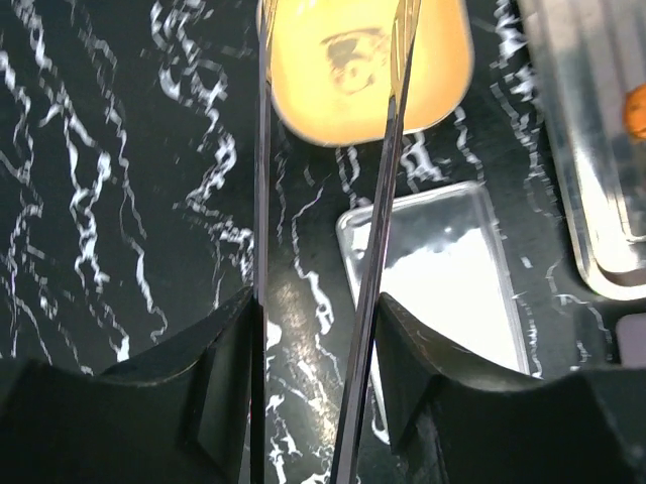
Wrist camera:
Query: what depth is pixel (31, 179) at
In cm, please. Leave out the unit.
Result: 33.6
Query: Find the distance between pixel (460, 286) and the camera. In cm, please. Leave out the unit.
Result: 31.5
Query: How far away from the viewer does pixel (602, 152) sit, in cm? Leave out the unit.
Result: 30.5
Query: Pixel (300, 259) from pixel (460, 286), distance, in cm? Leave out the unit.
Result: 13.1
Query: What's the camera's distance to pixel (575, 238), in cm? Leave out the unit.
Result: 30.1
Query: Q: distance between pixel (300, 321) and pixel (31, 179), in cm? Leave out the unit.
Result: 26.2
